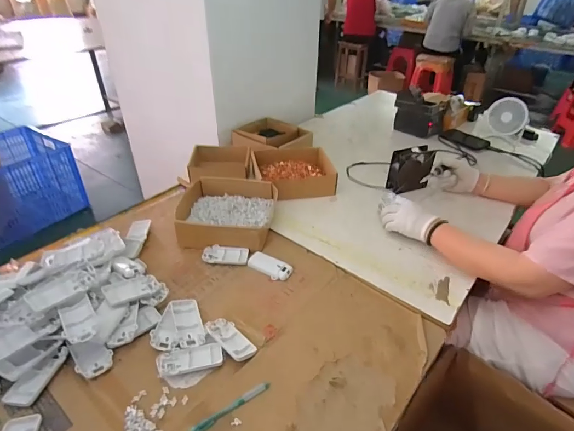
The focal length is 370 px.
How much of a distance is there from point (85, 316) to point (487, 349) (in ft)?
2.501

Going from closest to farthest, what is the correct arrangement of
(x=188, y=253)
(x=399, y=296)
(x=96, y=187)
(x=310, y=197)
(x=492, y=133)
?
1. (x=399, y=296)
2. (x=188, y=253)
3. (x=310, y=197)
4. (x=492, y=133)
5. (x=96, y=187)

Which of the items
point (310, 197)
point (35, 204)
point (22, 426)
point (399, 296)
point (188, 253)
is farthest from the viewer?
point (35, 204)

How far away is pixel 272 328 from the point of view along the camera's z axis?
64.0 cm

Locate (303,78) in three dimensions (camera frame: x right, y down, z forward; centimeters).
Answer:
(6.2, -49.3, 133.5)

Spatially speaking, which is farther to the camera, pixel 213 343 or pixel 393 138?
pixel 393 138

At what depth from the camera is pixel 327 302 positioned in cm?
69.2

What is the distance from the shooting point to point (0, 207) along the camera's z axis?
5.664 ft

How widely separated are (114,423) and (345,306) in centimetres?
41.1

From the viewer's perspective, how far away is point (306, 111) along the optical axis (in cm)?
140.2

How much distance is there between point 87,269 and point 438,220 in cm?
68.8

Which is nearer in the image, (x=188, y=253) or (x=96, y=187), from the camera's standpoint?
(x=188, y=253)

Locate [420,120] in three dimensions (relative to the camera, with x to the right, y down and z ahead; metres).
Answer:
(0.455, -0.323, 1.244)

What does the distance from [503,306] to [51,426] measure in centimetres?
83.5

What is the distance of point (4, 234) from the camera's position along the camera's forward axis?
1.767 m

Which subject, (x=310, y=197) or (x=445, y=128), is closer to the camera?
(x=310, y=197)

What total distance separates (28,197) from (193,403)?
174.3cm

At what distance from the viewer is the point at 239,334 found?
61.8 centimetres

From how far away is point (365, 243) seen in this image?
2.703 feet

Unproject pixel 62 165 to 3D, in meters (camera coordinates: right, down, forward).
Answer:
(-1.130, -0.252, 1.896)

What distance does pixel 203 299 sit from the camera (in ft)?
2.223

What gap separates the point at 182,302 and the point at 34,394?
240 mm

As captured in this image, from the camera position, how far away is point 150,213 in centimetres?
89.3
